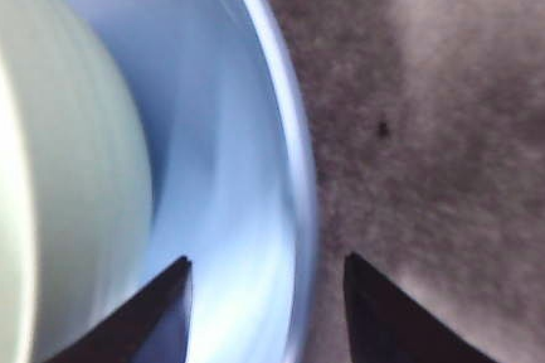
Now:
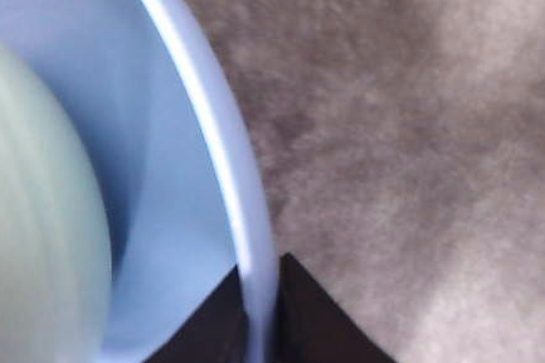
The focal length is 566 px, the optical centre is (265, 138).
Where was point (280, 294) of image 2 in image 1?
on the gripper
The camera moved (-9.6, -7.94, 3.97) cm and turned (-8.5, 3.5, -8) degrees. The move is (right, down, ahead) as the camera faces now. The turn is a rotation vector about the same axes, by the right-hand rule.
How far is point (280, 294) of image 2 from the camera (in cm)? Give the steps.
In image 1: it moves with the camera, so can't triangulate
Depth: about 10.5 cm
